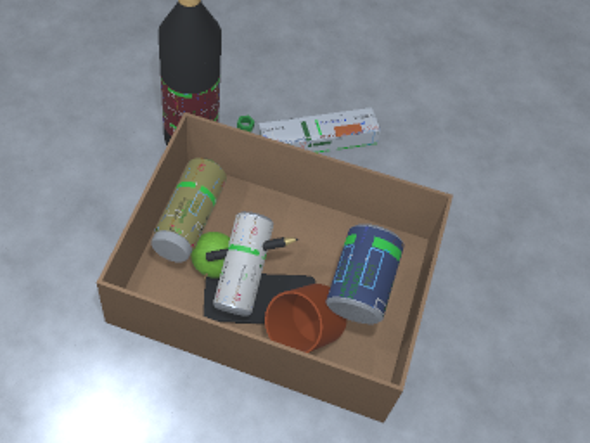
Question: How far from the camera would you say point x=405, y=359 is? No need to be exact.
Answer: 102 cm

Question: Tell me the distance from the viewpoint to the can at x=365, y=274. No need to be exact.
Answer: 101 cm

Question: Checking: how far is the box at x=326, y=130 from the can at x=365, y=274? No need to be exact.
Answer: 35 cm

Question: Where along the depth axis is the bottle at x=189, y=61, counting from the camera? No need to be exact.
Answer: 109 cm

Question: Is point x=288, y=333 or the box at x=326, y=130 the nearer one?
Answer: point x=288, y=333

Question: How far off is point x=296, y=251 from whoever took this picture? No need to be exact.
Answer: 120 cm

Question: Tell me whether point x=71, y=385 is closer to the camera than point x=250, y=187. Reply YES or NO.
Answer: YES

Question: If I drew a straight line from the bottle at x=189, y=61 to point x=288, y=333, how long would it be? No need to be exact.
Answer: 39 cm

